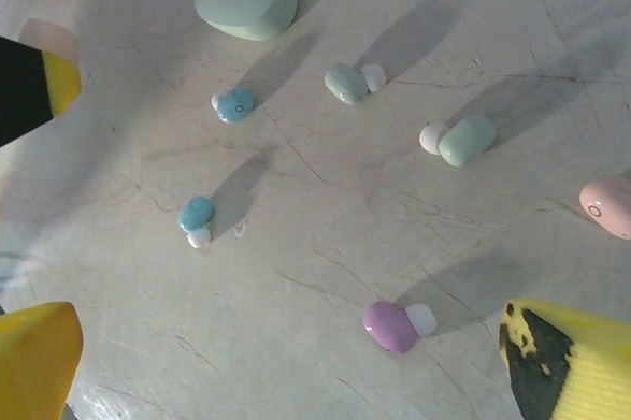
To centre the pink earbud near (610, 208), which direction would be productive to pan, right or left? -> right
Asked which side of the purple earbud near (389, 327) the pink earbud near (610, 208) is on, which answer would be a lie, left or right? -> left
